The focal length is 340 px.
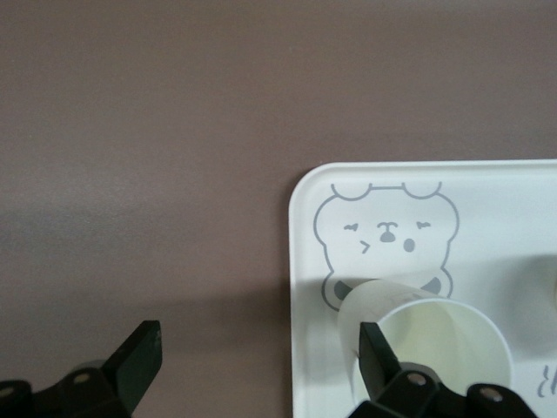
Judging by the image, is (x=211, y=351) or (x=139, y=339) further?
(x=211, y=351)

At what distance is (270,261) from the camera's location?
23.7cm

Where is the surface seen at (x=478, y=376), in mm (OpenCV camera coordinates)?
(106, 88, 180)

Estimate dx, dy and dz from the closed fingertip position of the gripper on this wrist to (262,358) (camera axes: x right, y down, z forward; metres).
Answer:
(-0.003, 0.041, 0.074)

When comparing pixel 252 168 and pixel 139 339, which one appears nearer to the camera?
pixel 139 339

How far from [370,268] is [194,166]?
0.14 meters

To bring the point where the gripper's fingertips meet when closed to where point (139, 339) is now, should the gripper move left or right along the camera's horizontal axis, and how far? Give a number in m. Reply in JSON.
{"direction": "left", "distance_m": 0.046}

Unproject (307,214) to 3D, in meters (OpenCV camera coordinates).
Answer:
(0.018, 0.001, 0.234)

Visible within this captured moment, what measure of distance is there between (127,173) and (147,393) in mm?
155

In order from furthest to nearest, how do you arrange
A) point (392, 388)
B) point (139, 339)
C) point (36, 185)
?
point (36, 185)
point (139, 339)
point (392, 388)

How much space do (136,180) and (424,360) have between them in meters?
0.23

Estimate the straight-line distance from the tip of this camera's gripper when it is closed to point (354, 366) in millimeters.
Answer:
54

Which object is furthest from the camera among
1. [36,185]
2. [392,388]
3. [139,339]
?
[36,185]

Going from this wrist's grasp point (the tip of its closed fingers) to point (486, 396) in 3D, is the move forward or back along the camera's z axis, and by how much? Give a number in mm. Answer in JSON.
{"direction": "back", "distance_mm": 70}

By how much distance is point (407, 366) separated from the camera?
21.8 cm

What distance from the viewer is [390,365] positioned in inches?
4.55

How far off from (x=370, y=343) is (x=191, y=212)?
152 mm

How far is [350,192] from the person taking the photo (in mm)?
235

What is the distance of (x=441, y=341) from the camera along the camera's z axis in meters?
0.21

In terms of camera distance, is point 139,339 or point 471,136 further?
point 471,136

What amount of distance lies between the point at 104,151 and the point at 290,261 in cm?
14.9

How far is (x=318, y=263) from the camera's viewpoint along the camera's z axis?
0.772 feet

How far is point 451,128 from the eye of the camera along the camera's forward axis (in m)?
0.24

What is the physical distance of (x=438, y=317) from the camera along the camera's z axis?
8.36 inches

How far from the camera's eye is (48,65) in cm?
23.0

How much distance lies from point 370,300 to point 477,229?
10.6 centimetres

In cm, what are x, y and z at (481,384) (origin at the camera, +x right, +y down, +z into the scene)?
(6.0, 5.2, 10.0)
